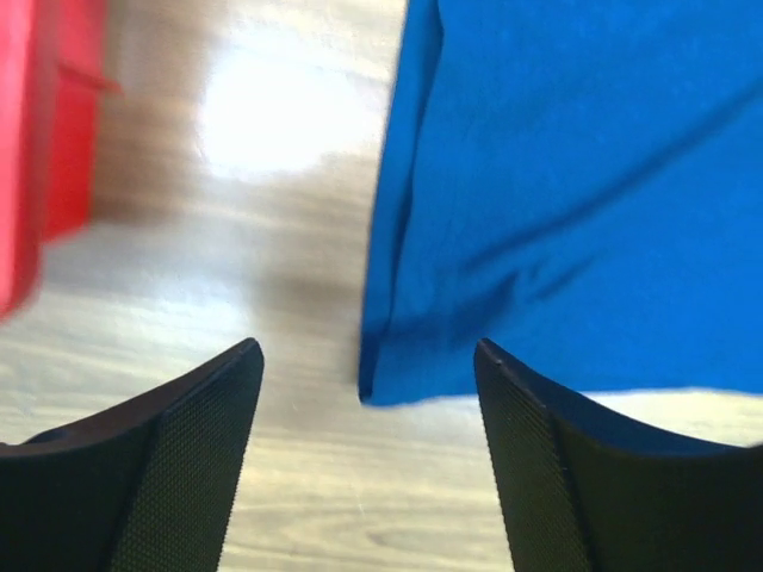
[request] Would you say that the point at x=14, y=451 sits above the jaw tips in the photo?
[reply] No.
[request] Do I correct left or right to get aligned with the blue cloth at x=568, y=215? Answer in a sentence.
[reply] Relative to the gripper, the blue cloth at x=568, y=215 is on the right.
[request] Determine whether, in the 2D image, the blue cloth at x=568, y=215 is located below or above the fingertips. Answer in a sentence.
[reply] The blue cloth at x=568, y=215 appears above the fingertips in the 2D image.
